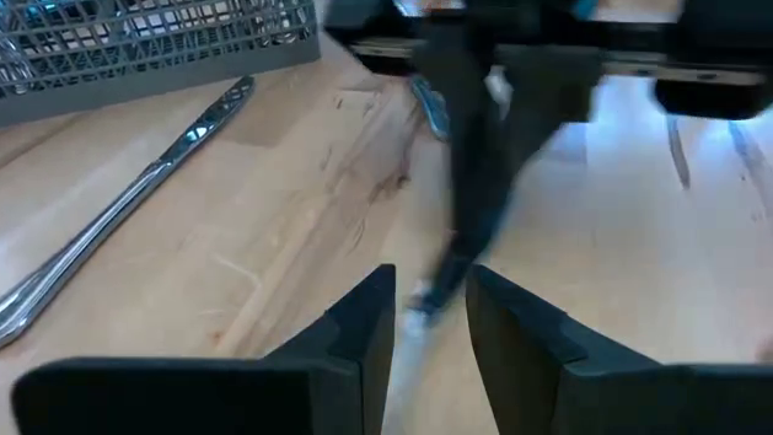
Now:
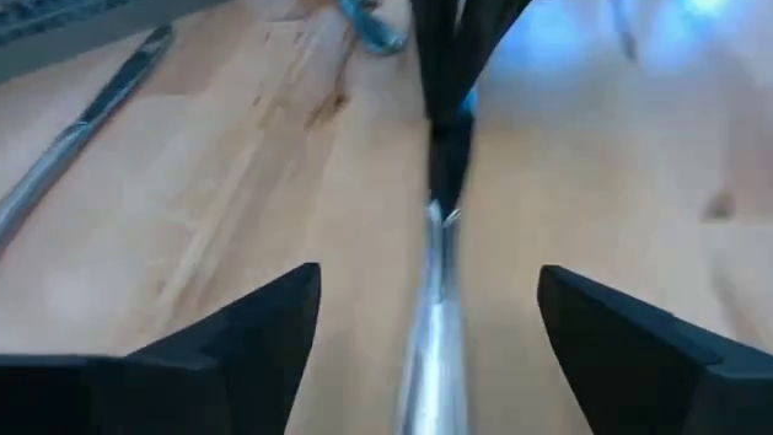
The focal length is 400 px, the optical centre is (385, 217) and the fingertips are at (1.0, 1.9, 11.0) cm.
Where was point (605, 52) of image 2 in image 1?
[653, 165]
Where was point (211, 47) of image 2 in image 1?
[287, 105]
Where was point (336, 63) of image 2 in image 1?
[401, 140]
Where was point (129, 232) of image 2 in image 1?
[194, 277]
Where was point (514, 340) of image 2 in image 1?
out of view
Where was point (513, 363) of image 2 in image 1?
out of view
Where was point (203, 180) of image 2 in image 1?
[268, 235]
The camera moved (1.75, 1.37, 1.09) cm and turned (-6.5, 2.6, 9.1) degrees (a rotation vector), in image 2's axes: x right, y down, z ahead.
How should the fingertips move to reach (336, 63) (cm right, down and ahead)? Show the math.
Same point in image 1: (401, 140)
Lens distortion: small
Corrected for the turn = (401, 140) rotated by (6.5, -2.6, -9.1) degrees = (367, 92)
Shift in x = 367 - 336 = 31 px
Pixels from centre = 367 - 385 = -18 px
Depth = (focal length * move right - pixels from centre * move ahead) / shift = (400 * 1.75 - (-18) * 1.09) / 31 = (700 - (-19.62)) / 31 = 719.62 / 31 = 23.2 cm
Right of the camera = (x - centre x) * depth / focal length = (336 - 385) * 23.2 / 400 = -2.8 cm
Down from the camera = (y - centre y) * depth / focal length = (63 - 217) * 23.2 / 400 = -8.9 cm
Offset = (right, down, depth) - fingertips = (-2.8, -8.9, 23.2) - (1.0, 1.9, 11.0) = (-3.8, -10.8, 12.2) cm
Between the fingers? no
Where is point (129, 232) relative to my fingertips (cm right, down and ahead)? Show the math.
Same point in image 1: (194, 277)
Lens distortion: small
Corrected for the turn = (194, 277) rotated by (6.5, -2.6, -9.1) degrees = (183, 263)
Shift in x = 183 - 129 = 54 px
Pixels from centre = 183 - 385 = -202 px
Depth = (focal length * move right - pixels from centre * move ahead) / shift = (400 * 1.75 - (-202) * 1.09) / 54 = (700 - (-220.18)) / 54 = 920.18 / 54 = 17.0 cm
Right of the camera = (x - centre x) * depth / focal length = (129 - 385) * 17.0 / 400 = -10.9 cm
Down from the camera = (y - centre y) * depth / focal length = (232 - 217) * 17.0 / 400 = 0.6 cm
Offset = (right, down, depth) - fingertips = (-10.9, 0.6, 17.0) - (1.0, 1.9, 11.0) = (-11.9, -1.3, 6.0) cm
Between the fingers? no
